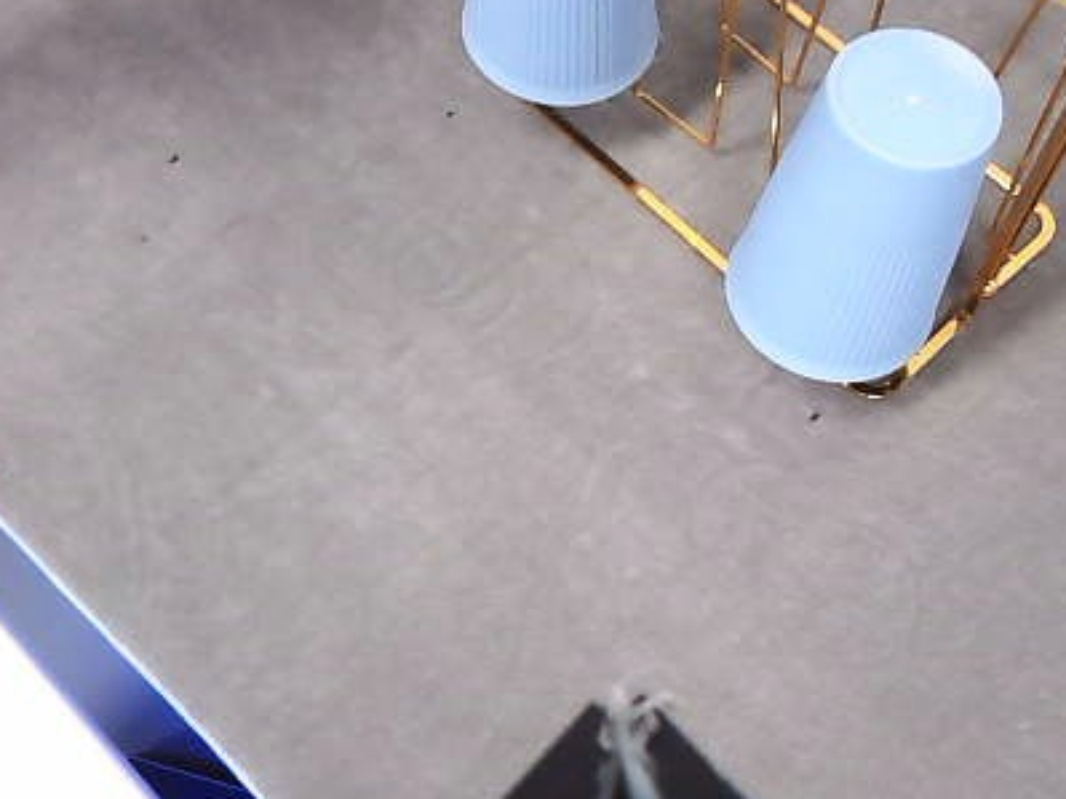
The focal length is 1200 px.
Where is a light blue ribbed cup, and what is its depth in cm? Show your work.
Location: (845, 249)
Edge pixels: (803, 371), (923, 31)
Size in pixels = sqrt((923 - 803)^2 + (371 - 31)^2) = 361 px
Physical size: about 12.4 cm
Distance from the camera = focal length * physical size / size in pixels = 1200 * 12.4 / 361 = 41.2 cm
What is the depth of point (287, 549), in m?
0.464
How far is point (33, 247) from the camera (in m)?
0.507
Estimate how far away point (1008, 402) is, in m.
0.500
